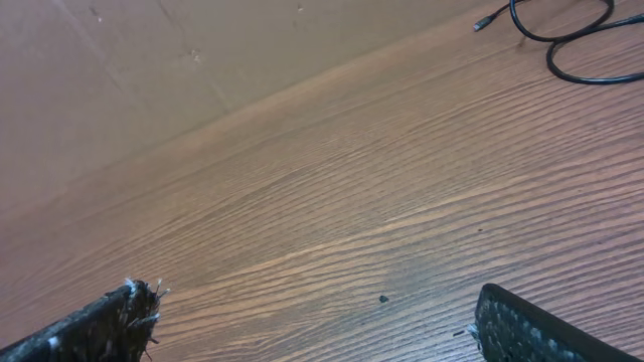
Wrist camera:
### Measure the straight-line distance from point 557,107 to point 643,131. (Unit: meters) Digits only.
0.067

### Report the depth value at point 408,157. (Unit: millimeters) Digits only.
337

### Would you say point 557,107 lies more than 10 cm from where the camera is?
yes

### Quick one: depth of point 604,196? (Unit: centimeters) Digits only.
23.1

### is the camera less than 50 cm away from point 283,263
yes

